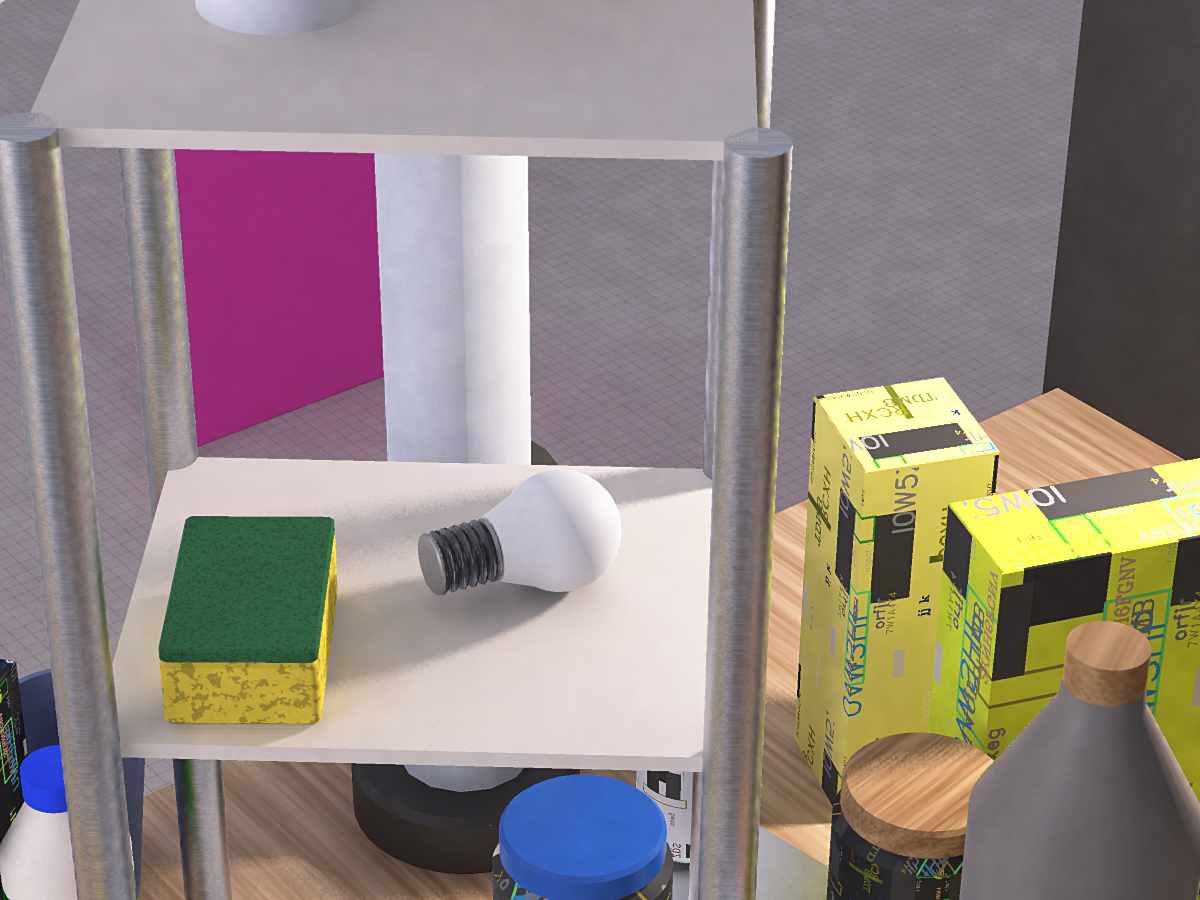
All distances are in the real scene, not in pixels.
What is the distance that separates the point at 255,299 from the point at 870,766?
1.966 meters

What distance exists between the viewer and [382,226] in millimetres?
1259

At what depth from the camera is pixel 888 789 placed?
48.81 inches

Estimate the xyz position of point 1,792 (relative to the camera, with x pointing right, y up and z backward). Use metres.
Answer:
(-0.263, -0.151, -1.281)

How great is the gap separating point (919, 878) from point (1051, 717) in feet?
0.634

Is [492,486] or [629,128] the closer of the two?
[629,128]

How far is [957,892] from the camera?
1.231 metres

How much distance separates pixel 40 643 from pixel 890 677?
162.9 centimetres

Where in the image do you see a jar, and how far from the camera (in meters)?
(903, 818), 1.224 meters

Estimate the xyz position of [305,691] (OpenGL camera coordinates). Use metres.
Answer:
(-0.108, -0.089, -1.073)

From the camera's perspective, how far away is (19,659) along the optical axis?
284.8 centimetres

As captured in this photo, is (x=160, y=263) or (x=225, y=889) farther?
(x=225, y=889)

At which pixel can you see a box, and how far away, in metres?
(878,561), 1.358 metres

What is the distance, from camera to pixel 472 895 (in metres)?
1.391

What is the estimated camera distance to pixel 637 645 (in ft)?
3.697

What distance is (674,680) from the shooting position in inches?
43.63

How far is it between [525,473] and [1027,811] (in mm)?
284

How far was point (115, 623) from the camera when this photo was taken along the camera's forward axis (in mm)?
2900
